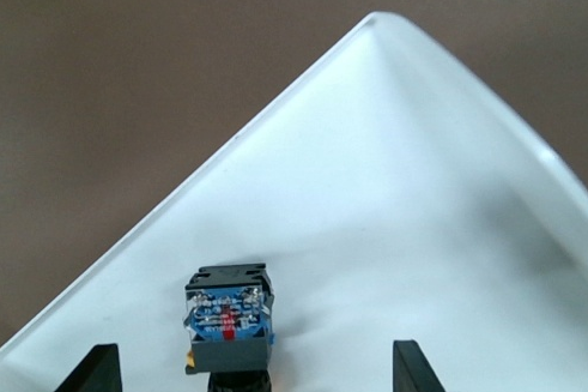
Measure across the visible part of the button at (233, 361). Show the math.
Actual size: about 4.0 cm
Edge pixels: (185, 366), (268, 359)
Size in pixels = sqrt((268 - 185)^2 + (366 - 359)^2) = 83 px
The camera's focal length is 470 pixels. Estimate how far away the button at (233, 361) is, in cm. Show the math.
Distance = focal length * actual size / size in pixels = 470 * 4.0 / 83 = 22.7 cm
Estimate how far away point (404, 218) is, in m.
0.222
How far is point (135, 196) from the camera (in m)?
0.437
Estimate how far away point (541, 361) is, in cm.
23.8
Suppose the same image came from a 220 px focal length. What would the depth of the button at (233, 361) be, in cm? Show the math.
Distance = focal length * actual size / size in pixels = 220 * 4.0 / 83 = 10.6 cm
